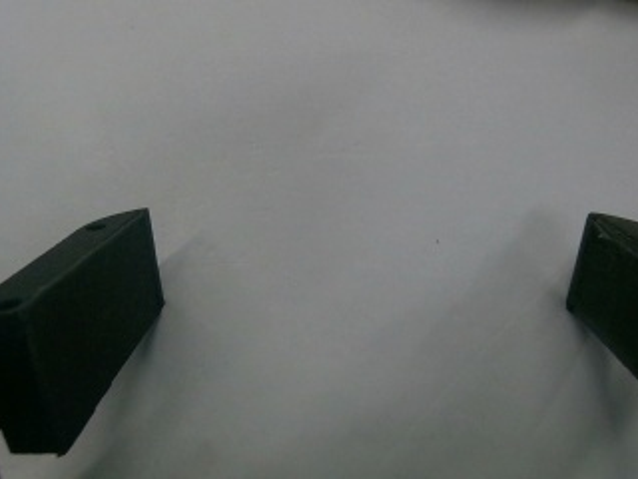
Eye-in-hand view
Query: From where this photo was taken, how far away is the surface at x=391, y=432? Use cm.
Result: 8.7 cm.
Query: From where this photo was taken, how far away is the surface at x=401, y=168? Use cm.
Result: 11.2 cm.
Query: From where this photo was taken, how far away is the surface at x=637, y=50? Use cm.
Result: 13.0 cm.
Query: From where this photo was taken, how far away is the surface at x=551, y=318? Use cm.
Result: 9.6 cm.
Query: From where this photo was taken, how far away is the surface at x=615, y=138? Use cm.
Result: 11.7 cm.
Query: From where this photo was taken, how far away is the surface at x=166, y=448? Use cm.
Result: 8.6 cm.
